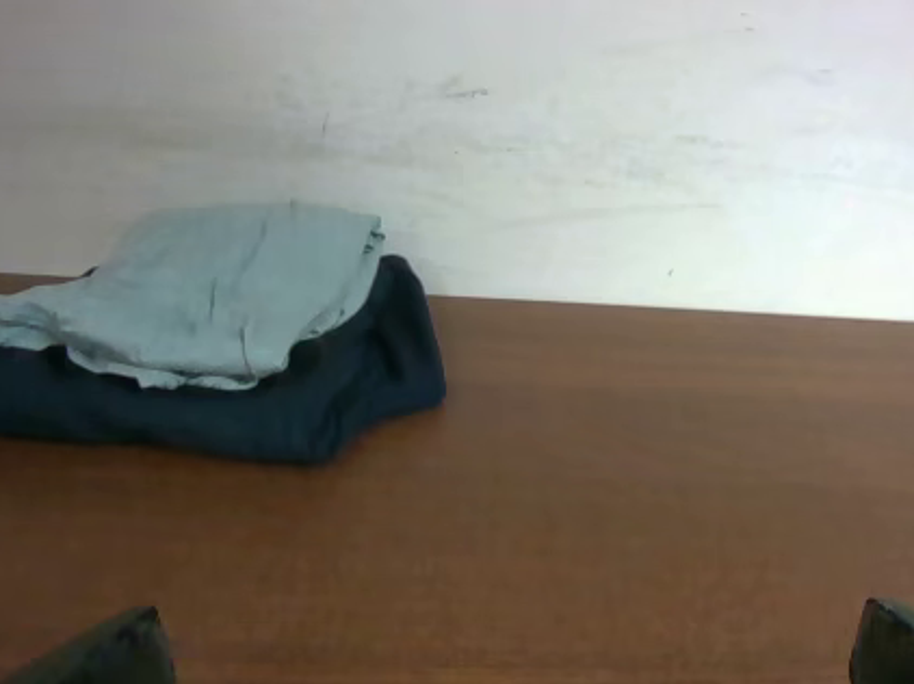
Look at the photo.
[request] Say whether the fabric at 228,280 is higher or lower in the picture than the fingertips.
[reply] higher
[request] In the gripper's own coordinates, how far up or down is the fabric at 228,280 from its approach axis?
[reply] down: 5.6 centimeters
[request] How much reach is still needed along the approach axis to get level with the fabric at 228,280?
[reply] 34.5 centimeters
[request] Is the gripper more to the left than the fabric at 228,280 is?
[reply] no
